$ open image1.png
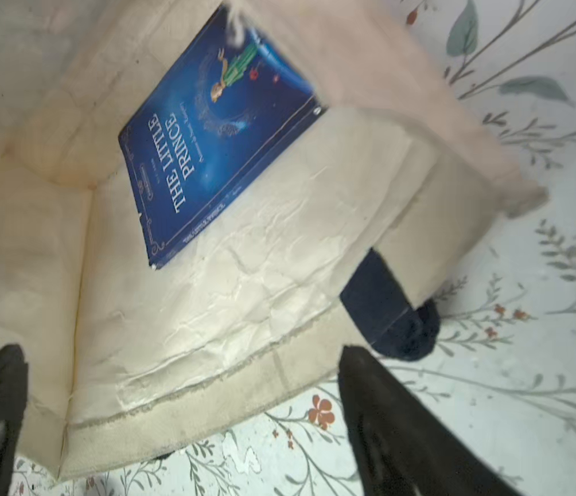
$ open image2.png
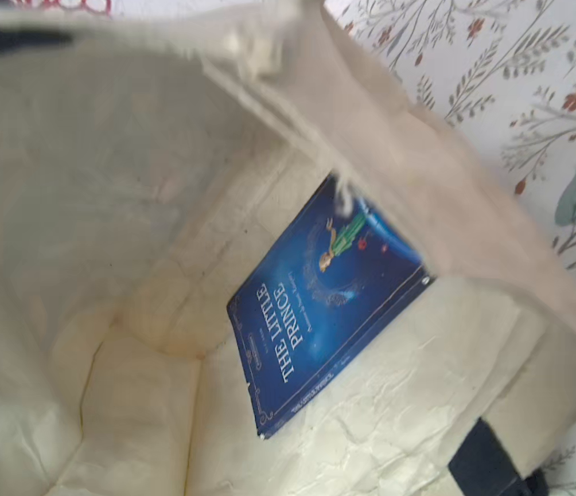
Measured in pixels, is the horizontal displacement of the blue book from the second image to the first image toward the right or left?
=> left
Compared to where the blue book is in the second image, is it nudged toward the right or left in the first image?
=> left
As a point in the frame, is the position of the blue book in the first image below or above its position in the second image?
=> above
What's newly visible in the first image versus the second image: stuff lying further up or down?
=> down
